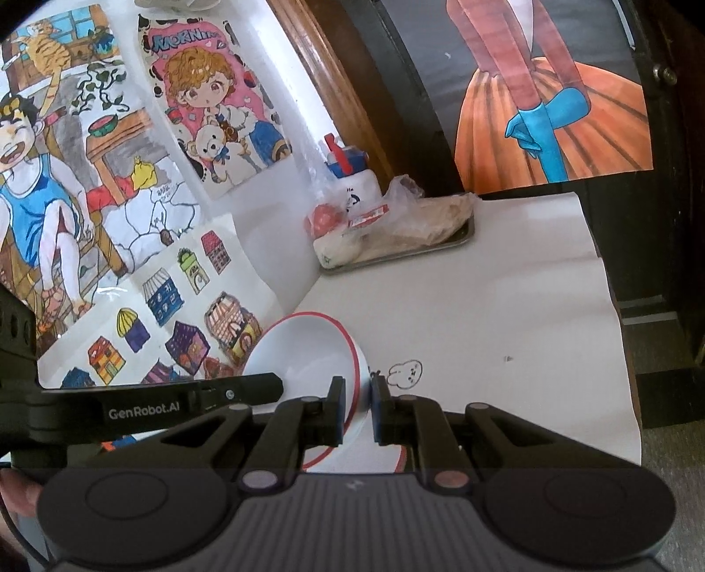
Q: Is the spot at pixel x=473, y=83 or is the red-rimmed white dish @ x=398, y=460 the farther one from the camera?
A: Of the pair the spot at pixel x=473, y=83 and the red-rimmed white dish @ x=398, y=460, the one farther out is the spot at pixel x=473, y=83.
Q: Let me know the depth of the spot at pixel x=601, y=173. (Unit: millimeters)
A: The photo places the spot at pixel x=601, y=173 at a depth of 645 mm.
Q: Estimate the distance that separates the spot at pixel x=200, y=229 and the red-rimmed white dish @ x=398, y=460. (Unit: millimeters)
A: The distance from the spot at pixel x=200, y=229 to the red-rimmed white dish @ x=398, y=460 is 399 mm.
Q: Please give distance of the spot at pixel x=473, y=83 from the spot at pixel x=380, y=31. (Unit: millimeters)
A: The Euclidean distance from the spot at pixel x=473, y=83 to the spot at pixel x=380, y=31 measures 278 mm.
